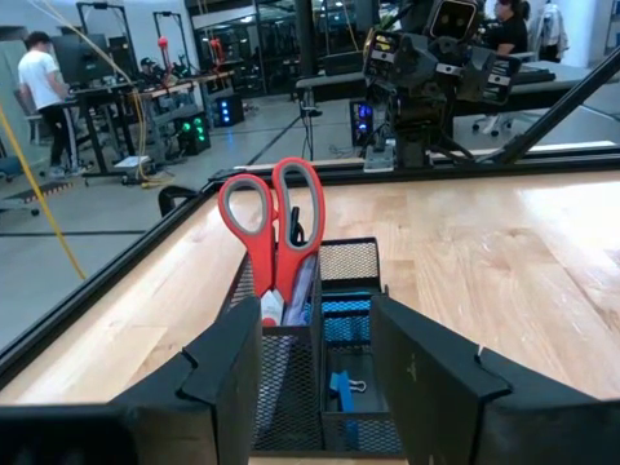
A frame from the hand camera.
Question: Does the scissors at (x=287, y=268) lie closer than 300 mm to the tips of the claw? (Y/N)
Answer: Y

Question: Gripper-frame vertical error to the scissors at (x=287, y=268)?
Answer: down: 59 mm

